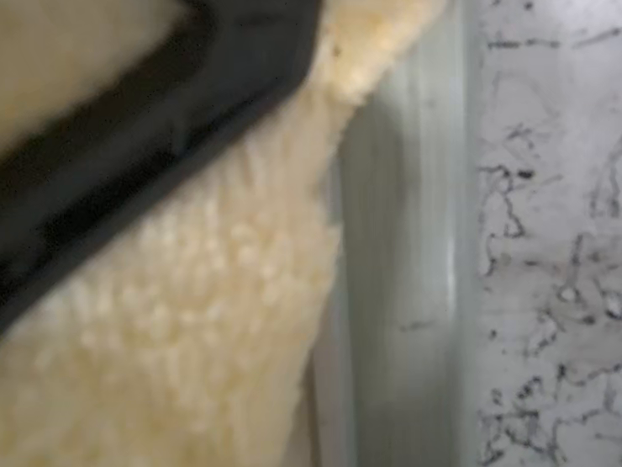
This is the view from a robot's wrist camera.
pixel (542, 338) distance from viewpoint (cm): 8.6
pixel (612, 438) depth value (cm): 8.7
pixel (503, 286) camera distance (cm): 8.6
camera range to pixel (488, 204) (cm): 8.3
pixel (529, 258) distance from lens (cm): 8.4
